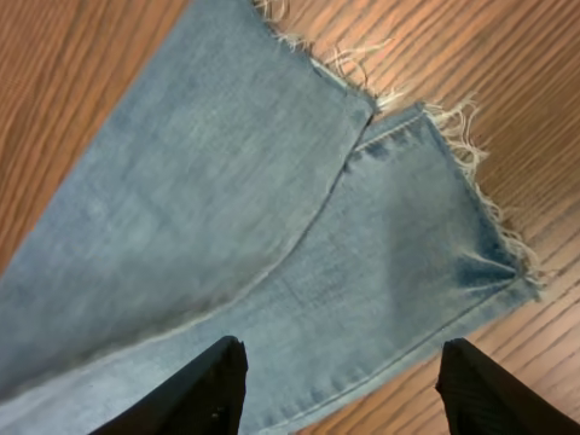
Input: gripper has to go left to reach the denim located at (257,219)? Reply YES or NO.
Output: YES
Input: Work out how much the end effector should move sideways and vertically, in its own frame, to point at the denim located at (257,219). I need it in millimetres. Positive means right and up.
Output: -54, -33
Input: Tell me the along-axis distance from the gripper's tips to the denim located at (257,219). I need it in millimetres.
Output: 152
